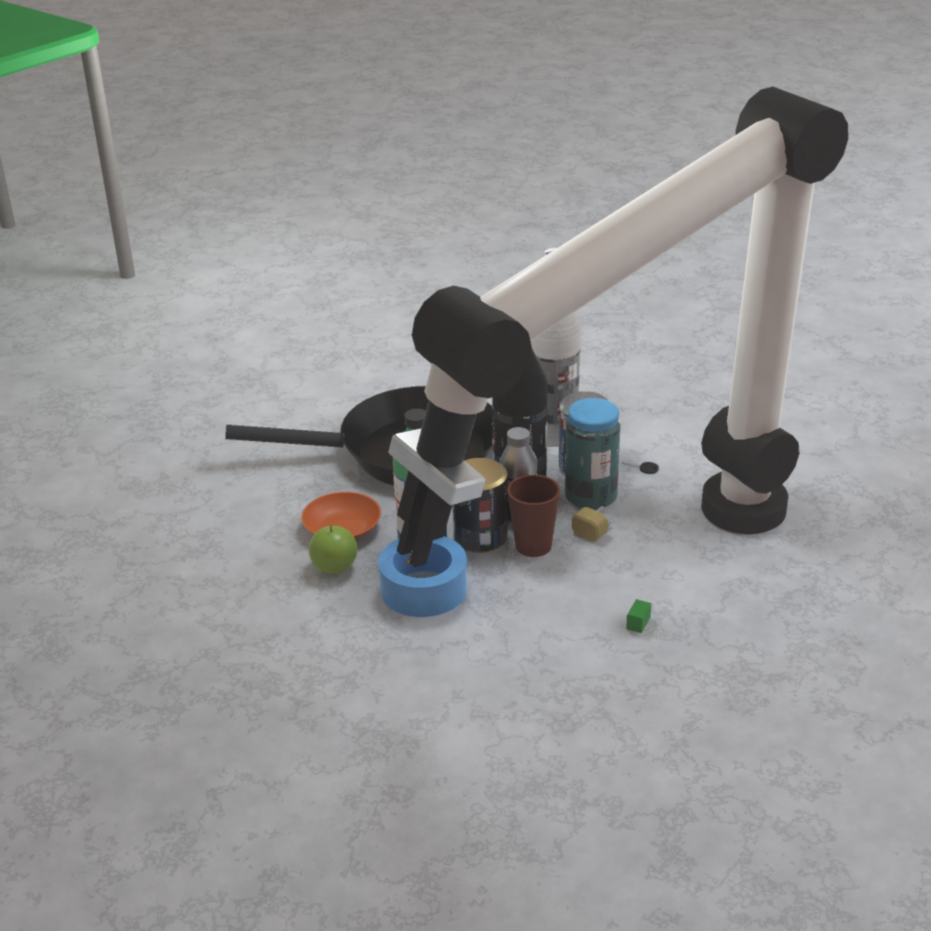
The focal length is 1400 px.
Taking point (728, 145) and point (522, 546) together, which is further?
point (522, 546)

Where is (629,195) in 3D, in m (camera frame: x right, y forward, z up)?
(0.339, 2.892, 0.559)

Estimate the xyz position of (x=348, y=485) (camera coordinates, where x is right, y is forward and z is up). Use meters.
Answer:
(-0.169, 2.030, -0.029)

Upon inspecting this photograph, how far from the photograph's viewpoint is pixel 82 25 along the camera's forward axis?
2.396 m

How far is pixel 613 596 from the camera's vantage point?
1.805m

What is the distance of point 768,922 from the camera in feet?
4.520

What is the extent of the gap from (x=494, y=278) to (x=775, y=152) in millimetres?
1019

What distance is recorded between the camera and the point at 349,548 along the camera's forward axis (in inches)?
72.11

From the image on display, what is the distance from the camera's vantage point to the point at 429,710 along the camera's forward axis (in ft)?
5.370

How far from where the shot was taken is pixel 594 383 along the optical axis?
2.257 m

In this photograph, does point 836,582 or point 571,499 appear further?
point 571,499

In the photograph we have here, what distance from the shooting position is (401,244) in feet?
8.915

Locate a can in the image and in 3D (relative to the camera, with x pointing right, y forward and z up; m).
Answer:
(484,512), at (0.025, 1.847, -0.062)

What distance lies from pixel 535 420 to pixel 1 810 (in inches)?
32.76

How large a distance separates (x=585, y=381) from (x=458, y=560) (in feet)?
1.873

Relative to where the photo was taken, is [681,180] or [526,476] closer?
[681,180]

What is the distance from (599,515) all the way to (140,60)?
239.4 cm

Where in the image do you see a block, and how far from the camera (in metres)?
(639, 615), 1.733 metres

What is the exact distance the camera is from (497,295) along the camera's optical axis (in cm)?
148.0
